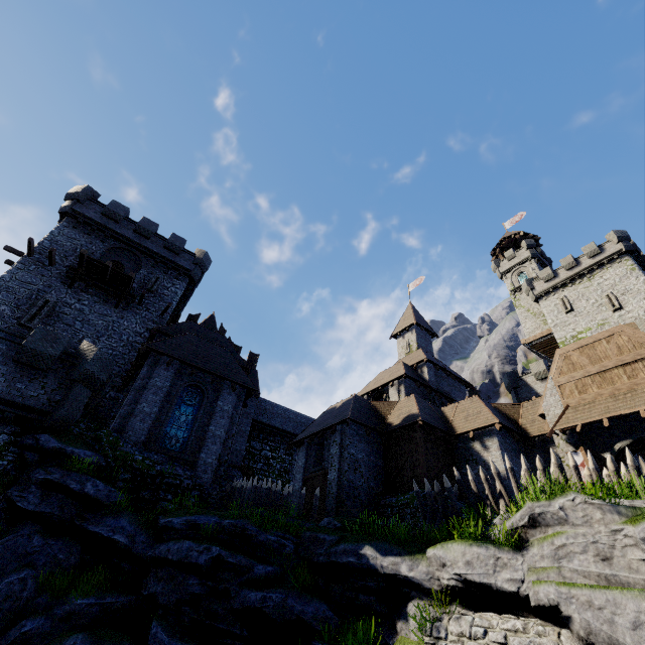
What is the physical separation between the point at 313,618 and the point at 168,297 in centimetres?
2372

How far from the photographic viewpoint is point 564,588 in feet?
23.1

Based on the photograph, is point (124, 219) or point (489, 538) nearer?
point (489, 538)

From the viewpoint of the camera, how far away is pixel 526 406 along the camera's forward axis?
867 inches

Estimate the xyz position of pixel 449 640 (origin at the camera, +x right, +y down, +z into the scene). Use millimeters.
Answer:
(3274, 8165, 8281)

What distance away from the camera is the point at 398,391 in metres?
26.5

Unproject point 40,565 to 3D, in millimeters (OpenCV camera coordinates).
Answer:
(-9826, 8490, 11250)

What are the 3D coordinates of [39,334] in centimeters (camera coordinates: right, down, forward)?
(-1297, 53, 1480)

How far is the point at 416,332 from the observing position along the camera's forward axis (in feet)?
124

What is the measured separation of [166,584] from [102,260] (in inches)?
908

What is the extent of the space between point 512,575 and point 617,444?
10.0m

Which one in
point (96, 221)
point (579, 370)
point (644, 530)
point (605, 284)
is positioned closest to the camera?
point (644, 530)

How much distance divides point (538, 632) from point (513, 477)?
4881mm

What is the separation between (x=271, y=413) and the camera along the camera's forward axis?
34.4 metres

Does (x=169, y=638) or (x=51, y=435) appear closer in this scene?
(x=169, y=638)

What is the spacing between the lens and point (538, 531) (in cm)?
860

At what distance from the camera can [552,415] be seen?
16.5 m

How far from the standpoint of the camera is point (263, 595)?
10.2m

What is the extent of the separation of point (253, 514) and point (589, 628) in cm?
1035

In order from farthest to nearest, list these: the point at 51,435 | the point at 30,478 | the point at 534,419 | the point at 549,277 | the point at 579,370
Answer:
the point at 549,277, the point at 534,419, the point at 579,370, the point at 51,435, the point at 30,478

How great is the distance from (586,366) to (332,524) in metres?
14.7

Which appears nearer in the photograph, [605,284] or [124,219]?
[124,219]

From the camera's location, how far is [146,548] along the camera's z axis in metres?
11.9
